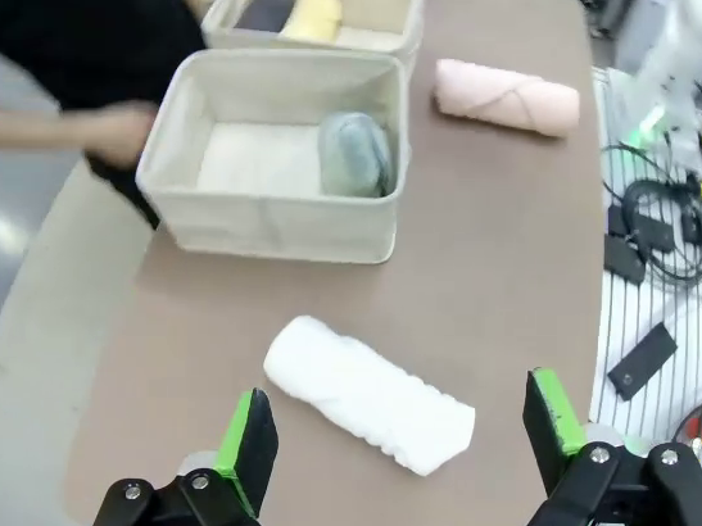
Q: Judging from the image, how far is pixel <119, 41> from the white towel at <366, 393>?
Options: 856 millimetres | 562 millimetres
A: 562 millimetres
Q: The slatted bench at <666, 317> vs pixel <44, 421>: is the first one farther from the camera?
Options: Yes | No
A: No
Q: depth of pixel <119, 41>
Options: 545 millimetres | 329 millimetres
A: 545 millimetres
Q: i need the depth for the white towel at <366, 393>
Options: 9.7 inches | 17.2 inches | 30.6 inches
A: 17.2 inches
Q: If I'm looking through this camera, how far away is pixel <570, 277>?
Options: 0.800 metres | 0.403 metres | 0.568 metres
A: 0.568 metres
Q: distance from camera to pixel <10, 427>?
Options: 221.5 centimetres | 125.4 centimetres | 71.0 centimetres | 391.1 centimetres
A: 125.4 centimetres
